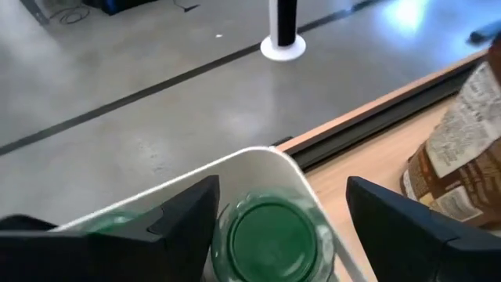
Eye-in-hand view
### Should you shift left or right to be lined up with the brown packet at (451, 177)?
Right.

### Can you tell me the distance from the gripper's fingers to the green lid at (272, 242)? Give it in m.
0.025 m.

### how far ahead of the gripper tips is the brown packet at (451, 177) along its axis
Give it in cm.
4.4 cm.

